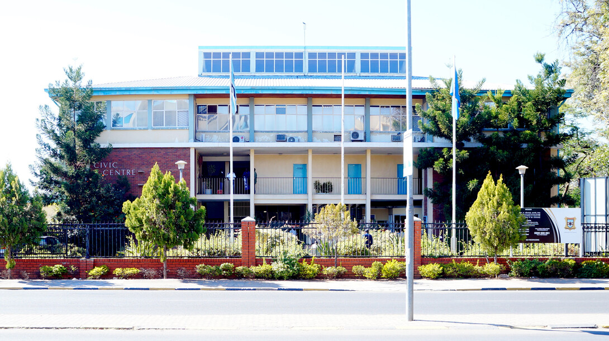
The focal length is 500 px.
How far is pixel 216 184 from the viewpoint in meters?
29.2

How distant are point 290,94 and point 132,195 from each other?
9816 millimetres

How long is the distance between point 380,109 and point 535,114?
838 cm

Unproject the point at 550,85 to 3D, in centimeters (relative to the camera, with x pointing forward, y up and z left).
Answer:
(2419, 412, -1182)

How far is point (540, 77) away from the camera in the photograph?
80.2 ft

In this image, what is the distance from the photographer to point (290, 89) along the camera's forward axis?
2689 centimetres

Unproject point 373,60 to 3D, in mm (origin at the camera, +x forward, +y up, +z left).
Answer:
(33500, 7338, -4600)

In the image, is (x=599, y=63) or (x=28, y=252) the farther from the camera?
(x=599, y=63)

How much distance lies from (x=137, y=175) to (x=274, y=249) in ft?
38.6

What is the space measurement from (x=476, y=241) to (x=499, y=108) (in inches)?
418

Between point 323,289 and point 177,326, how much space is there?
6386mm

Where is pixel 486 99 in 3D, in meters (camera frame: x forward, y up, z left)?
(26.66, 3.79, -9.65)

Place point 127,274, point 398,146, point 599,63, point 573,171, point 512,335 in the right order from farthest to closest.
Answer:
point 573,171
point 398,146
point 599,63
point 127,274
point 512,335

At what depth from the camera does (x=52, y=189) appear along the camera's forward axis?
78.1 ft

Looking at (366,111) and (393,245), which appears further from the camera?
(366,111)

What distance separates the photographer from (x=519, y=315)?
10258 mm

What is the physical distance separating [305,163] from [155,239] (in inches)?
632

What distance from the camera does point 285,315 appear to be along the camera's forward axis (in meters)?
10.3

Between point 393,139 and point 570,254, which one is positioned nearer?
point 570,254

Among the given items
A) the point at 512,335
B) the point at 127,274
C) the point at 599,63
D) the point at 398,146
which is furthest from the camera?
the point at 398,146

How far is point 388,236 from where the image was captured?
17.8 metres

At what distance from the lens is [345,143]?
27.5 meters

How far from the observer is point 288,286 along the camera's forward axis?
1526cm
